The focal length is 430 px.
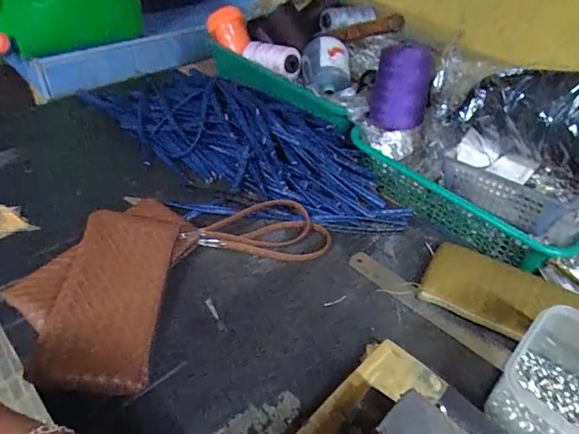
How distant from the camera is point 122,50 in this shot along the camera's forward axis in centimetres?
100.8

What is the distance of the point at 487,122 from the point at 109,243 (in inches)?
19.86

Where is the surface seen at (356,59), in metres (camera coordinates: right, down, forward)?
(0.124, -0.292, 0.790)

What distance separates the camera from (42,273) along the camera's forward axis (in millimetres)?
471

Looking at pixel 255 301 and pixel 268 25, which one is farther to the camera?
pixel 268 25

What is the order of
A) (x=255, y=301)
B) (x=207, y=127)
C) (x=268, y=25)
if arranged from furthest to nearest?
(x=268, y=25) → (x=207, y=127) → (x=255, y=301)

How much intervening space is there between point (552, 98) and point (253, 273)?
16.57 inches

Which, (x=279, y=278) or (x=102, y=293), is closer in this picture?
(x=102, y=293)

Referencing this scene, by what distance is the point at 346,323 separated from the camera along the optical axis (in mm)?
485

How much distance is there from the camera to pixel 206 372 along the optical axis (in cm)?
43.3

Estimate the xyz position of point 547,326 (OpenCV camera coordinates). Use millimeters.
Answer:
(249, 105, 409)

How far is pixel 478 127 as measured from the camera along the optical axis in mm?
582

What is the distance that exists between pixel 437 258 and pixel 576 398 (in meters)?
0.201

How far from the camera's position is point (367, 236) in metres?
0.581

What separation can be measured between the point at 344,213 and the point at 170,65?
70.8 centimetres

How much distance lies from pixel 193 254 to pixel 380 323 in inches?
9.38

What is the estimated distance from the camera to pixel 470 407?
401 mm

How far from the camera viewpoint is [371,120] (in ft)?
2.151

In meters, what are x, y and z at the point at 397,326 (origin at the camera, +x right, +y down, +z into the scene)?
(0.124, 0.125, 0.485)

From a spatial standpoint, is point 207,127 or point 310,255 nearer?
point 310,255

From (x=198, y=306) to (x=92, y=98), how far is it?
558 millimetres

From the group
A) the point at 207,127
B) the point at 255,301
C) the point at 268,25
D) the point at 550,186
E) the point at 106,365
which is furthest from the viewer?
the point at 268,25

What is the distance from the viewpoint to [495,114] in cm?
56.0
